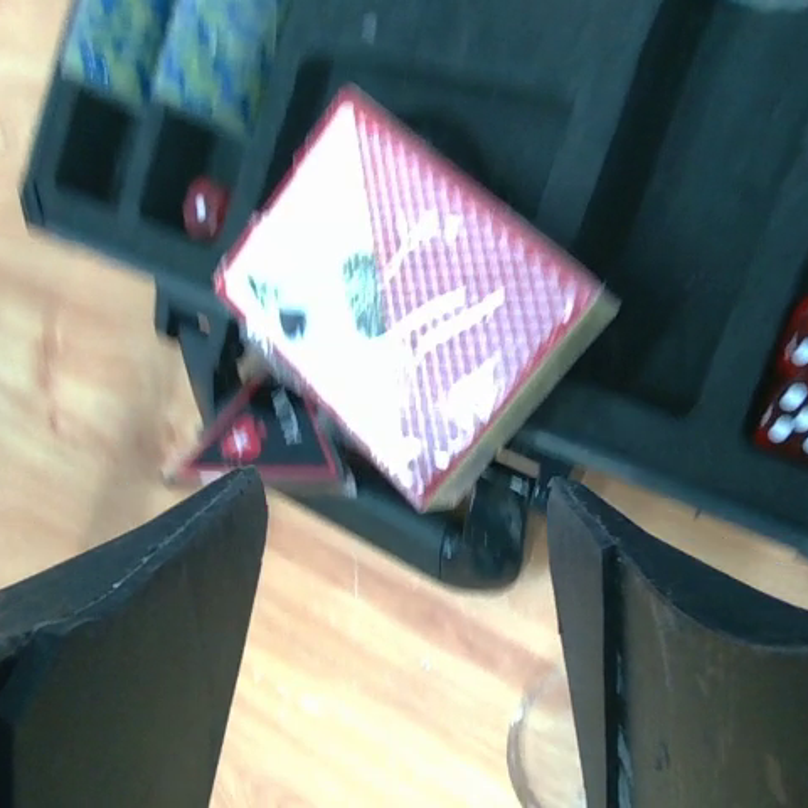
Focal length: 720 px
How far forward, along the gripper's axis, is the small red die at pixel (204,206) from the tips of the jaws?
12.3 centimetres
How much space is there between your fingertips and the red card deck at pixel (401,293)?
5.2 centimetres
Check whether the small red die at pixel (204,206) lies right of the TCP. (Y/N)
N
